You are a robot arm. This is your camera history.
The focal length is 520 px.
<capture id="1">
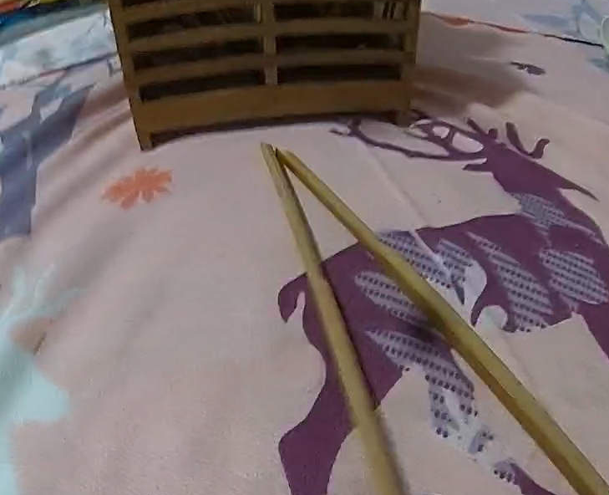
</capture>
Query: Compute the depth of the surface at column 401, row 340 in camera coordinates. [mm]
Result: 154 mm.
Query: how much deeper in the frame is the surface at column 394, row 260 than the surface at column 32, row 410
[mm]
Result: About 45 mm further away.
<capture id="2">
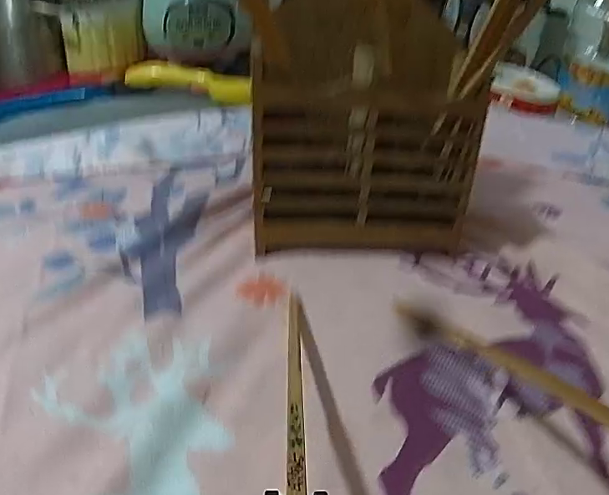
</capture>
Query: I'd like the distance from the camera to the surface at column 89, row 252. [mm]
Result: Looks like 328 mm.
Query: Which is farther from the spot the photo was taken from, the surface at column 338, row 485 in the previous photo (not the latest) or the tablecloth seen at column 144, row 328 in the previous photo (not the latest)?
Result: I'd go with the tablecloth seen at column 144, row 328 in the previous photo (not the latest).
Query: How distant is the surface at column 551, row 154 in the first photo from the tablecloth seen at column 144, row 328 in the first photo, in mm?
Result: It comes to 210 mm.
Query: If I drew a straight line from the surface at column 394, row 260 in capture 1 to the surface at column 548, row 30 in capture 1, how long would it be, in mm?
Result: They're about 395 mm apart.
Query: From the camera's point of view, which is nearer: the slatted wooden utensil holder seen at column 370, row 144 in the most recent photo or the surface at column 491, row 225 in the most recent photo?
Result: the slatted wooden utensil holder seen at column 370, row 144 in the most recent photo
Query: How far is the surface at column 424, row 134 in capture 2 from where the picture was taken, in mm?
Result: The surface at column 424, row 134 in capture 2 sits about 310 mm away.
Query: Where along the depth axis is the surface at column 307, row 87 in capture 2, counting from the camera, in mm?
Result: Roughly 291 mm.
